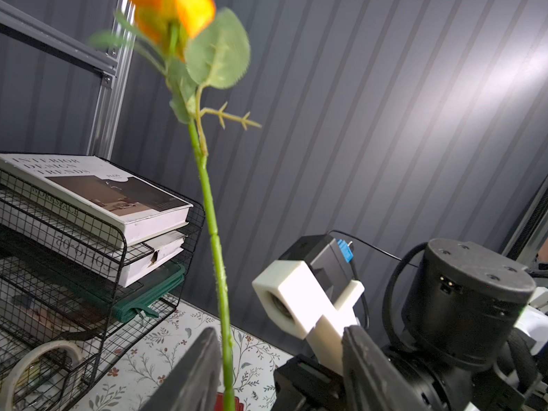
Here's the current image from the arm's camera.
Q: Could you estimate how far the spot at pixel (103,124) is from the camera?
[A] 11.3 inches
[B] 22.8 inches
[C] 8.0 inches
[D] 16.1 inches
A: B
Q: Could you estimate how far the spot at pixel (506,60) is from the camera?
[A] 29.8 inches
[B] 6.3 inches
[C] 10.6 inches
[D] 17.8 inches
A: D
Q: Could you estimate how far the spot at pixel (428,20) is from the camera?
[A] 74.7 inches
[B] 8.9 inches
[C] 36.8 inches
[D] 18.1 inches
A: D
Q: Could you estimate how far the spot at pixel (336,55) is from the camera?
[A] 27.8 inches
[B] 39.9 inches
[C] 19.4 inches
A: C
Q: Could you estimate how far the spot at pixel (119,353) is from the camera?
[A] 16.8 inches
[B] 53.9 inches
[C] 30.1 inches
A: A
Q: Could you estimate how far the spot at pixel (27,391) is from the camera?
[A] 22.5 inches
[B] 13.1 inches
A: B
